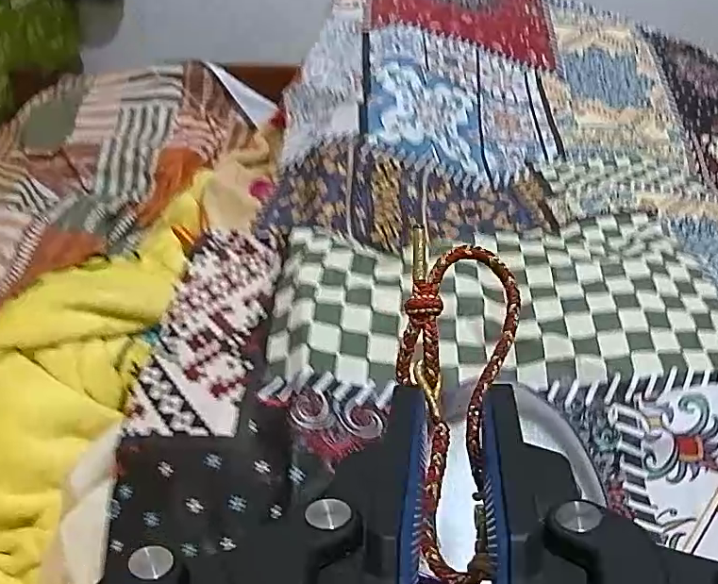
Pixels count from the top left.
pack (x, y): no pack visible
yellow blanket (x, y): 22,366
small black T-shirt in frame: no
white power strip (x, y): not in view
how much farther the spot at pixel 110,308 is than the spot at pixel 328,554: 294 mm
